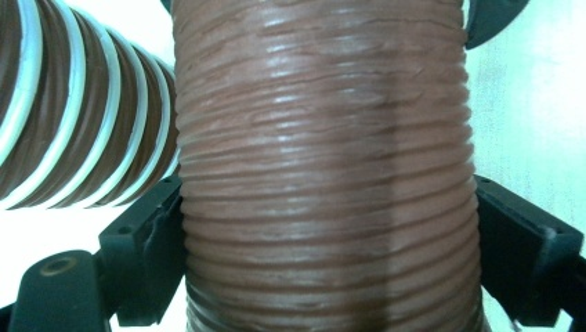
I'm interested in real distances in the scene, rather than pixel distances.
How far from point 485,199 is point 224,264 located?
6.3cm

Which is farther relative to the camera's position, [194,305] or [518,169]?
[518,169]

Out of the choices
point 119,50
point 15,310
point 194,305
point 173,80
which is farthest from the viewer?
point 173,80

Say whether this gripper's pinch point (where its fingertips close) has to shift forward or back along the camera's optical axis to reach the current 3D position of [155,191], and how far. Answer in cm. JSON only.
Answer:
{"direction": "back", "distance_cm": 3.3}

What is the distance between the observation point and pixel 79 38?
101 mm

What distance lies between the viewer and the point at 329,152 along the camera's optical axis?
0.054 meters

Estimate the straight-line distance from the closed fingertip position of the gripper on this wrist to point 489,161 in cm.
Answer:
7.8

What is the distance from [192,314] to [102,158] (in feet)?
0.252

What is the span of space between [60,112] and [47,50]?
0.74 inches

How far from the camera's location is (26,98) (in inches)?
3.32

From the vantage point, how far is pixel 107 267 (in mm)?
62

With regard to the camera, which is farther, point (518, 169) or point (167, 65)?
point (167, 65)

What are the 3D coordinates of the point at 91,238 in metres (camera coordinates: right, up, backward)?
(-0.126, -0.045, -0.186)

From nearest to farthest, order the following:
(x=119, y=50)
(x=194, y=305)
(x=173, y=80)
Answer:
(x=194, y=305) < (x=119, y=50) < (x=173, y=80)

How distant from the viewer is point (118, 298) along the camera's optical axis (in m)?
0.064

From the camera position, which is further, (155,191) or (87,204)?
(87,204)

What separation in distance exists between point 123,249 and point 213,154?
2.7cm

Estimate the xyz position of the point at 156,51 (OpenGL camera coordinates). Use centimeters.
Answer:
(-8.2, 6.9, -17.9)

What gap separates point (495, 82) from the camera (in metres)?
0.131

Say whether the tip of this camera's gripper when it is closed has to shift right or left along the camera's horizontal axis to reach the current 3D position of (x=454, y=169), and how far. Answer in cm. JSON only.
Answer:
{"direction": "right", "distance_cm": 2.4}

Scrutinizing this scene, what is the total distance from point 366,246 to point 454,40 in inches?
1.86

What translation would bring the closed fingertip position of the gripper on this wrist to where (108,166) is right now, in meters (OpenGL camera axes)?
(-0.084, 0.007, -0.007)

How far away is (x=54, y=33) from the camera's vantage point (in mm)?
94

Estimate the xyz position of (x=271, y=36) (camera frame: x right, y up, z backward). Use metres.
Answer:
(-0.004, 0.024, -0.055)

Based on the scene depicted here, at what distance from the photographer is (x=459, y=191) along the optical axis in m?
0.063

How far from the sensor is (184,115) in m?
0.071

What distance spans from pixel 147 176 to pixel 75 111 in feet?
0.155
